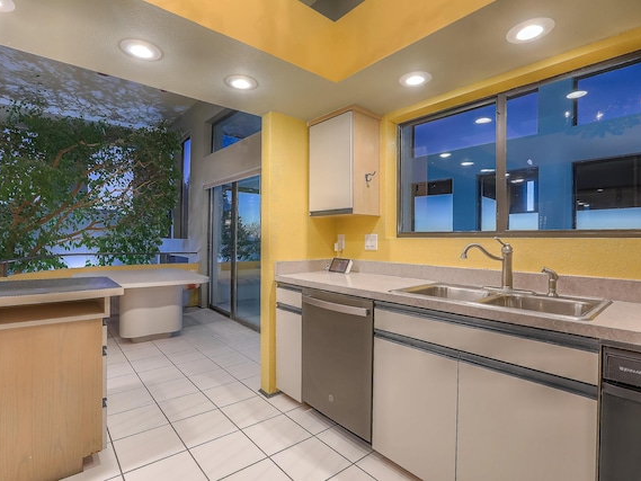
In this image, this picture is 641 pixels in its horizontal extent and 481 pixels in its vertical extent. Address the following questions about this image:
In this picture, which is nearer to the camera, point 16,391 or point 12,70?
point 16,391

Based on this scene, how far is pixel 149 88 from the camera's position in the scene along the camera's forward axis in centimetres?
460

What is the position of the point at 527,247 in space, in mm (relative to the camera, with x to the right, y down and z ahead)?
(1224, 40, 1881)

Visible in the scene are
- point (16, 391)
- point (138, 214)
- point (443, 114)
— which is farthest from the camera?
point (138, 214)

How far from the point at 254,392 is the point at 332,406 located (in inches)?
33.4

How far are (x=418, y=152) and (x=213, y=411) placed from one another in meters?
2.55

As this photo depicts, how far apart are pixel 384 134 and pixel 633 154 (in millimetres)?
1497

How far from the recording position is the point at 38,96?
4.54 metres

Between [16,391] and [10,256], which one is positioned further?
[10,256]

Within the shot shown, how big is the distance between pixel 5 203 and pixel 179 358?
3.45 meters

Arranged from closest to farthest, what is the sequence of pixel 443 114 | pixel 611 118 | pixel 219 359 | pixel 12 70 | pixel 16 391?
pixel 16 391, pixel 611 118, pixel 443 114, pixel 219 359, pixel 12 70

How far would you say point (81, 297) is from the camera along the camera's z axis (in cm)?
158

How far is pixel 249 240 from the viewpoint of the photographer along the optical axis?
453 cm

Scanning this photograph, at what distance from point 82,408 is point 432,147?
2.87 m

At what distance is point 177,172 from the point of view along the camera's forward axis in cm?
567

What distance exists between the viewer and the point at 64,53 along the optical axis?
1662 millimetres

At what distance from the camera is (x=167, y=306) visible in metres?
3.81

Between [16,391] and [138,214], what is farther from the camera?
[138,214]

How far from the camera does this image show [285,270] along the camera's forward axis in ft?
8.33

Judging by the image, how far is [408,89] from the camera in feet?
7.03

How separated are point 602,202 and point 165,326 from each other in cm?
423

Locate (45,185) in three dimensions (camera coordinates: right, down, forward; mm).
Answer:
(-3852, -774, 4244)

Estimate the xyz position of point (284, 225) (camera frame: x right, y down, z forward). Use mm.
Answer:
(-298, -121, 2550)
